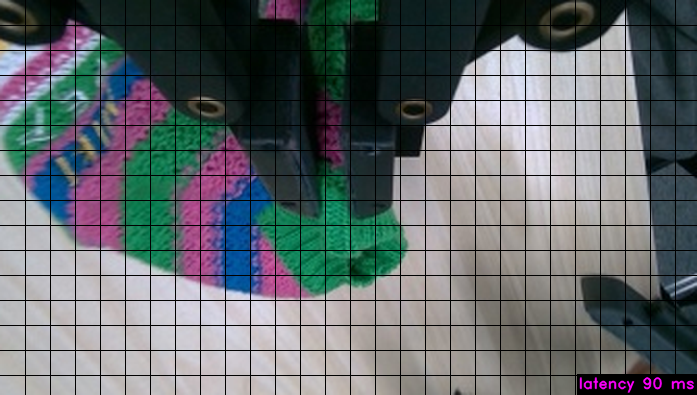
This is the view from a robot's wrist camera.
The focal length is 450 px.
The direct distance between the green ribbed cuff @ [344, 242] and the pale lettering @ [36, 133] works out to 0.089 m.
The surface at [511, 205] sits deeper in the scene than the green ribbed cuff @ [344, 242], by 0.100 m.
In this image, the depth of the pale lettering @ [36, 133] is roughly 0.129 m.
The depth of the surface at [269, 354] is 0.238 m.
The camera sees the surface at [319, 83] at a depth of 0.093 m.
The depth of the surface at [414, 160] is 0.204 m.
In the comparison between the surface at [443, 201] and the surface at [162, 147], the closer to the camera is the surface at [162, 147].
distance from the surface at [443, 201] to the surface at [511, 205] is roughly 0.037 m
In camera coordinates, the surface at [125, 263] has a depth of 0.207 m.
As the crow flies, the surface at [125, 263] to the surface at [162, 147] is 0.101 m.
